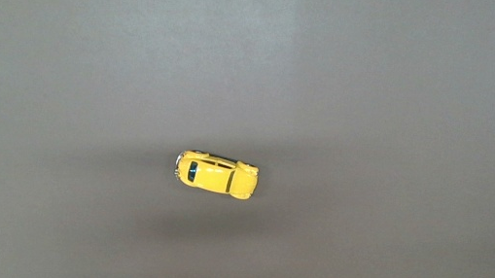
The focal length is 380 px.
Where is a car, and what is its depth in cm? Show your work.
Pixel: (217, 174)
Edges: (176, 163), (257, 185)
Size in the image = √((257 - 176)² + (185 - 163)²) = 84 px
Physical size ≈ 10.9 cm
Depth = focal length · physical size / size in the image = 380 · 10.9 / 84 = 49.3 cm
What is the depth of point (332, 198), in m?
0.523
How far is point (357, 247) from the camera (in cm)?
54.3
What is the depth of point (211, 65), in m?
0.474
